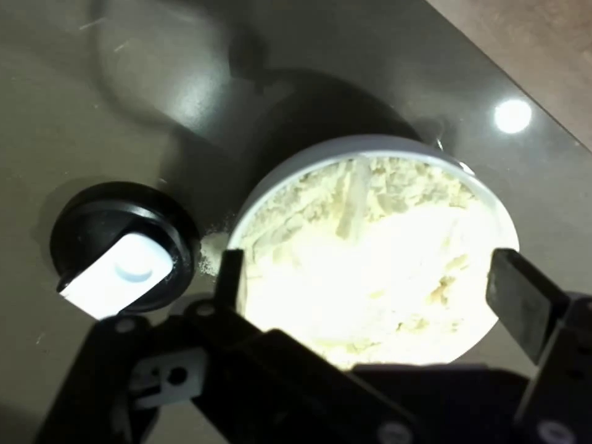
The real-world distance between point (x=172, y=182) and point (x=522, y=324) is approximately 0.217 metres.
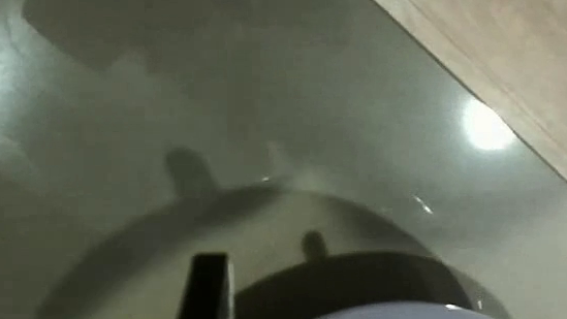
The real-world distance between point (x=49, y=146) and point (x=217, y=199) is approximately 0.057 metres.
